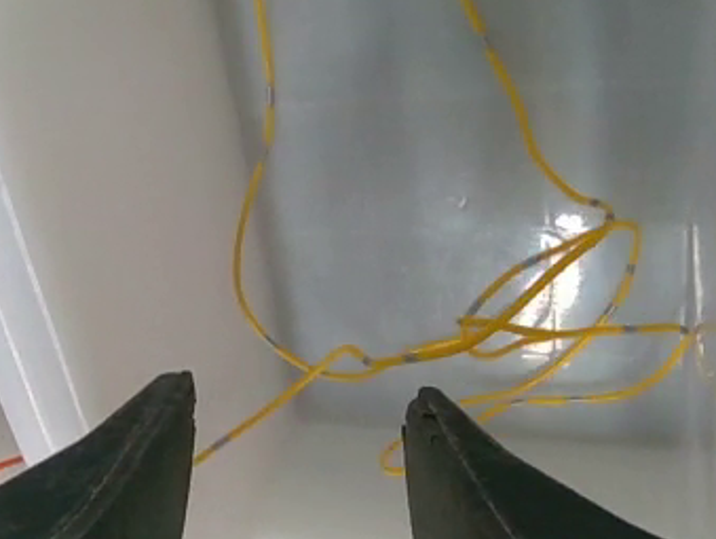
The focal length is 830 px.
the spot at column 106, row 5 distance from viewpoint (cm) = 14.3
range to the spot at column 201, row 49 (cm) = 17.5
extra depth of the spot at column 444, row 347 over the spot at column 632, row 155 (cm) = 3.4
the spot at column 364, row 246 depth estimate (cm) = 20.1
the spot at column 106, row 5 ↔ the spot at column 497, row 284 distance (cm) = 10.5
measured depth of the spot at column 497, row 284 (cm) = 19.5
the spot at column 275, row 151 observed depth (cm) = 19.7
